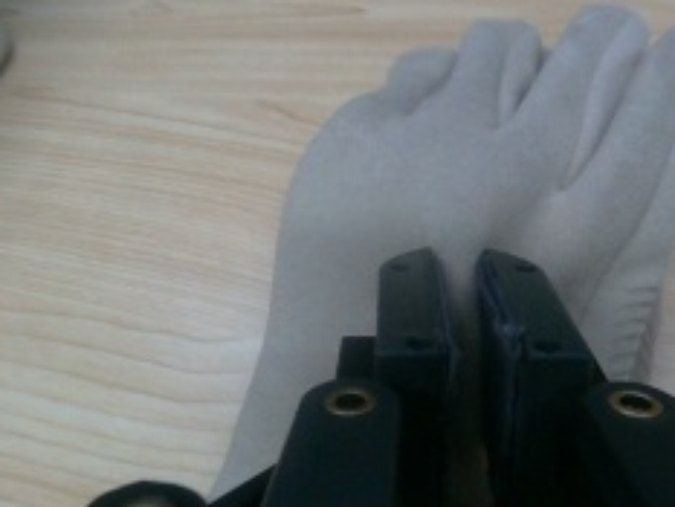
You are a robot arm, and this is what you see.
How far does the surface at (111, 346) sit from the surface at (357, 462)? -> 0.148 m
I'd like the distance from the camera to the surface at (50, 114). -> 0.267 m
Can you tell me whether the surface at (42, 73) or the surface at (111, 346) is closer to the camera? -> the surface at (111, 346)
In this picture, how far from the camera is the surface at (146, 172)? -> 0.234 m
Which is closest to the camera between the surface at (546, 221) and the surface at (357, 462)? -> the surface at (357, 462)
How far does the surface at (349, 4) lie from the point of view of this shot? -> 0.268 m
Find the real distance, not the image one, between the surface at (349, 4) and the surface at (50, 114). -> 0.130 m
